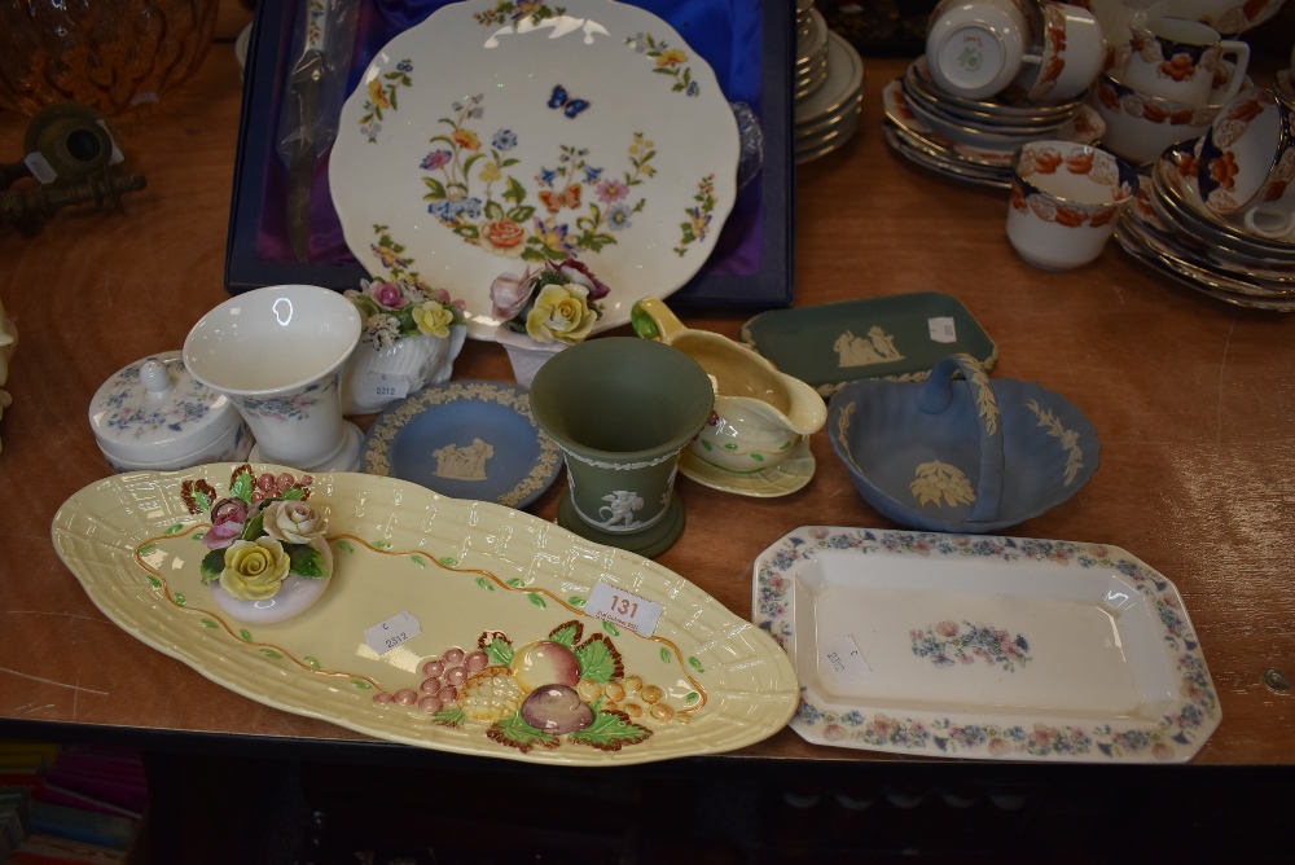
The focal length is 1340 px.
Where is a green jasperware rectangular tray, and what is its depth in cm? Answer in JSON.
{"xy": [869, 338], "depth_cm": 82.0}
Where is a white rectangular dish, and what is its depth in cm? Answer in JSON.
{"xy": [986, 646], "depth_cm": 66.4}
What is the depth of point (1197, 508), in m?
0.731
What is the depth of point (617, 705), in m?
0.627
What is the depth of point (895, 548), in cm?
68.8
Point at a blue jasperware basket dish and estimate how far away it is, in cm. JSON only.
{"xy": [960, 447], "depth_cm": 75.2}
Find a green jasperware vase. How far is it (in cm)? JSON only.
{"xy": [622, 435], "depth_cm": 68.2}
